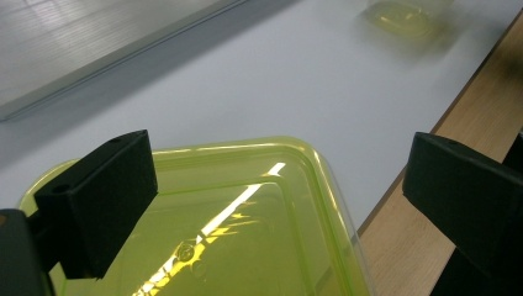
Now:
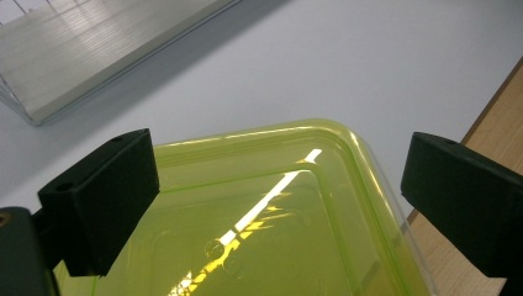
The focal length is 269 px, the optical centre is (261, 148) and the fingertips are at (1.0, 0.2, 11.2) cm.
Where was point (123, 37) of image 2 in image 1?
[101, 38]
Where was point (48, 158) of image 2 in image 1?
[12, 156]
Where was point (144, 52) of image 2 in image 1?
[122, 55]
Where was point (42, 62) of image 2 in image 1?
[9, 54]
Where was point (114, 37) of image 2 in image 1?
[90, 37]
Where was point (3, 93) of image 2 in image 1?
out of view
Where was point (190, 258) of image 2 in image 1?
[159, 260]
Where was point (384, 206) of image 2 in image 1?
[338, 218]
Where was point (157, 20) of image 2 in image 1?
[138, 23]
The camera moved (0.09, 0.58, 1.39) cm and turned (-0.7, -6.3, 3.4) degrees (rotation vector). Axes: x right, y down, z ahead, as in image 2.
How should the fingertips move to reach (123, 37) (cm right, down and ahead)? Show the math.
Same point in image 1: (101, 38)
Lens distortion: small
Without the rotation = (101, 38) rotated by (0.7, 6.3, -3.4) degrees = (132, 49)
Disparity in y = 49 - 37 = 12 px
Pixels from centre = 49 - 148 = -99 px
Depth = (focal length · move down - pixels from centre · move ahead) / disparity = (269 · 0.58 - (-99) · 1.39) / 12 = (156.02 - (-137.61)) / 12 = 293.63 / 12 = 24.5 cm
Right of the camera ≈ -12.7 cm
Down from the camera ≈ -10.2 cm
Offset = (right, down, depth) - fingertips = (-12.7, -10.2, 24.5) - (1.0, 0.2, 11.2) = (-13.7, -10.4, 13.3) cm
Would the fingertips close on that exact spot? no
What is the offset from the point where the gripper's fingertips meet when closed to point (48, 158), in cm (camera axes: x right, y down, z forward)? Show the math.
Same point in image 1: (12, 156)
Lens distortion: small
Without the rotation = (12, 156) rotated by (0.7, 6.3, -3.4) degrees = (63, 165)
Disparity in x = 63 - 48 = 15 px
Pixels from centre = 63 - 261 = -198 px
Depth = (focal length · move right - pixels from centre · move ahead) / disparity = (269 · 0.09 - (-198) · 1.39) / 15 = (24.21 - (-275.22)) / 15 = 299.43 / 15 = 20.0 cm
Right of the camera ≈ -16.1 cm
Down from the camera ≈ 0.8 cm
Offset = (right, down, depth) - fingertips = (-16.1, 0.8, 20.0) - (1.0, 0.2, 11.2) = (-17.1, 0.6, 8.8) cm
Would the fingertips close on that exact spot? no
